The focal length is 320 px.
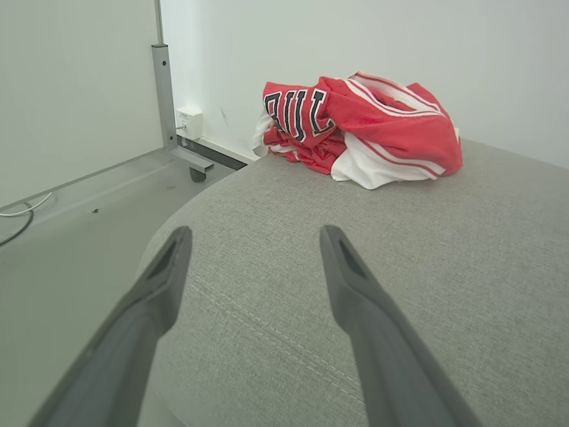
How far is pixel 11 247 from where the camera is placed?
0.637m

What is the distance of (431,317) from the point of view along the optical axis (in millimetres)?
240

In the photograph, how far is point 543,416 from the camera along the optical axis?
0.194 metres

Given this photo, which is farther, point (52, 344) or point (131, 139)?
point (131, 139)

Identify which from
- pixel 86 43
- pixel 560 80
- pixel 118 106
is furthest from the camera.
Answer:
pixel 118 106

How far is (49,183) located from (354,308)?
874 millimetres

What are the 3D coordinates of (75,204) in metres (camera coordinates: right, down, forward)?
(-0.564, -0.026, 0.812)

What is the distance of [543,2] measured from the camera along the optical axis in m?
0.554

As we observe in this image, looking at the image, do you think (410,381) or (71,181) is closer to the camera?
(410,381)

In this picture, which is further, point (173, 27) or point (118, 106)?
point (173, 27)

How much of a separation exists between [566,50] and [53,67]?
97.4 centimetres

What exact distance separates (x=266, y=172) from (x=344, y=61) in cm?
49.0

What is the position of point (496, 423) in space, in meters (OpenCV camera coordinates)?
(0.129, 0.127, 0.193)

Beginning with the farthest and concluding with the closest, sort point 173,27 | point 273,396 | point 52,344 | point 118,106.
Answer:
1. point 173,27
2. point 118,106
3. point 52,344
4. point 273,396

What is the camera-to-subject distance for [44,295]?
0.545m

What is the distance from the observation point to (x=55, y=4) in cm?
60.9

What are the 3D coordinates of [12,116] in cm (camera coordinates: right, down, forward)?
(-56.7, -20.5, 60.8)

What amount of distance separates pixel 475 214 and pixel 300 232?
0.173 metres

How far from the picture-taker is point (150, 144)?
3.090ft

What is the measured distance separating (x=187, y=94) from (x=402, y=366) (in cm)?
113.2

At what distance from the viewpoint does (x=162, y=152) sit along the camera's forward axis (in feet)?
3.507

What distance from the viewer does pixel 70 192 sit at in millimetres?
846

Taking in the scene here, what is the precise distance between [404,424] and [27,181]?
2.878 ft
